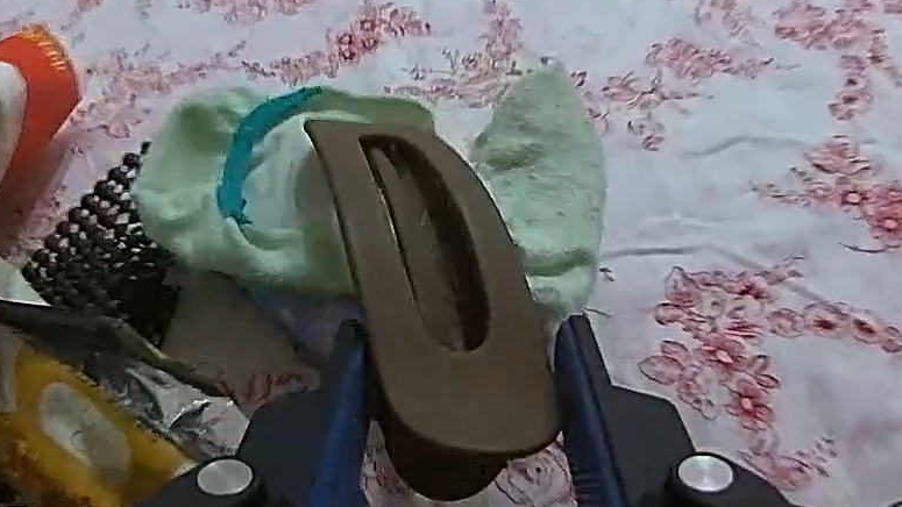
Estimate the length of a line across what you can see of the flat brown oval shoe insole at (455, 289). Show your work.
Physical size ≈ 3.0 cm
Edges: (362, 314), (525, 272)
Size in the image = √((525 − 362)² + (314 − 272)²) = 168 px
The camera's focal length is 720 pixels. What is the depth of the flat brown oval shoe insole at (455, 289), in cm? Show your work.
Depth = focal length × physical size / size in the image = 720 × 3.0 / 168 = 12.9 cm
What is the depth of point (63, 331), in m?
0.138
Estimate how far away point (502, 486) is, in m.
0.135
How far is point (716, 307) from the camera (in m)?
0.156
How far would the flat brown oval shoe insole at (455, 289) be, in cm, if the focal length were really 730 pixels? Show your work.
Depth = focal length × physical size / size in the image = 730 × 3.0 / 168 = 13.0 cm
